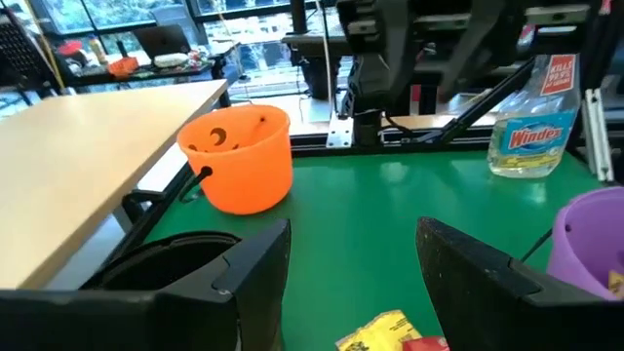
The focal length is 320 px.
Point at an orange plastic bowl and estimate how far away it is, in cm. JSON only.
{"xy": [256, 149], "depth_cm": 42.9}
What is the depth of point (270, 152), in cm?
44.9
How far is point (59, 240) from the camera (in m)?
0.48
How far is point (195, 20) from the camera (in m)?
3.00
